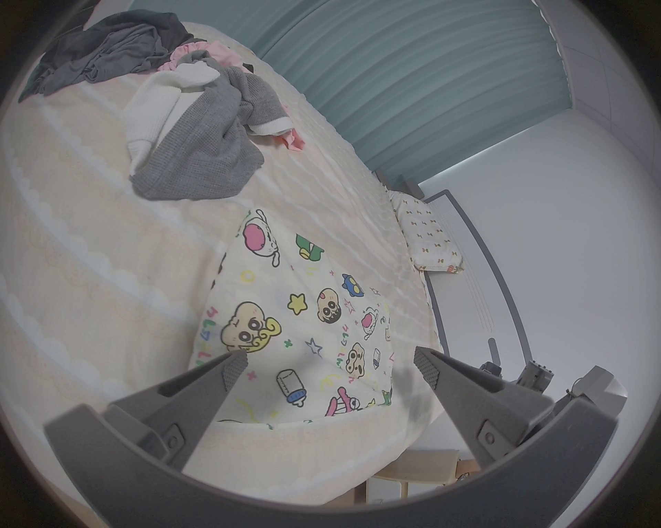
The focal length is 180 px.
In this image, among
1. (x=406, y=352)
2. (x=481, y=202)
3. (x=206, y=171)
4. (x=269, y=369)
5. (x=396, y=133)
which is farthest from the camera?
(x=396, y=133)

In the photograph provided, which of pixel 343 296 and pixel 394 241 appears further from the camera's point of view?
pixel 394 241

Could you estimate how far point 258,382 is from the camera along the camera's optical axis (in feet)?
0.404

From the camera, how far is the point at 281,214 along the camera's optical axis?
0.260 m

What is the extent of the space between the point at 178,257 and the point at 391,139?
1.648 metres

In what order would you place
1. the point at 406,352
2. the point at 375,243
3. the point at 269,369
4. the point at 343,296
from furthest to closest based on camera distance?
the point at 375,243
the point at 406,352
the point at 343,296
the point at 269,369

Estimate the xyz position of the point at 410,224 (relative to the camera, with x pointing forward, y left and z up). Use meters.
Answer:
(1.016, -0.493, 0.240)

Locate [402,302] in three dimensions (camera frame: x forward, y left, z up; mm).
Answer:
(537, -231, -122)

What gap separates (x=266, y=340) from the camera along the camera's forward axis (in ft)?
0.449

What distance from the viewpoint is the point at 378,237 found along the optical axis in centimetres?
60.3

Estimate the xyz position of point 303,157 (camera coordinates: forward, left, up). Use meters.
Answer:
(0.412, 0.067, 0.273)

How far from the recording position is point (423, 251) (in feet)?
2.980

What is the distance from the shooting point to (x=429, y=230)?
3.448 ft

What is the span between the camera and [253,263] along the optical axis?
0.496 feet

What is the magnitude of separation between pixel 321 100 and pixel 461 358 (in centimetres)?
185.9

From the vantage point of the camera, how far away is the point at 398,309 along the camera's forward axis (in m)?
0.490

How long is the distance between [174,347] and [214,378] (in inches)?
3.35

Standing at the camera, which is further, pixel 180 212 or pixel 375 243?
pixel 375 243

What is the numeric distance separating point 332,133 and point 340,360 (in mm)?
1017

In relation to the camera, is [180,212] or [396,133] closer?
[180,212]

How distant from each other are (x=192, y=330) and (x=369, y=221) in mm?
574

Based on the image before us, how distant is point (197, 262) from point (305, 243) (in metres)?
0.121

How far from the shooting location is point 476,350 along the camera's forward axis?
0.699m
